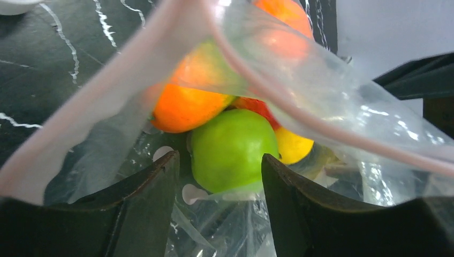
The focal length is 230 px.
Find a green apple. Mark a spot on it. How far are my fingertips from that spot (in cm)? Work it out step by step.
Where the fingertips would meet: at (219, 158), depth ≈ 14.9 cm
Green apple: at (234, 139), depth ≈ 17.4 cm
Ahead = object depth - fingertip depth = 17.4 - 14.9 = 2.5 cm
Right of the fingertips ≈ 1.1 cm
Down from the fingertips ≈ -1.1 cm
Distance = √(ahead² + right² + down²) = √(2.5² + 1.1² + (-1.1)²) = 2.9 cm
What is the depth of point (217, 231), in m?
0.289
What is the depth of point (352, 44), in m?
0.497
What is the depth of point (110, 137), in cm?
16.6
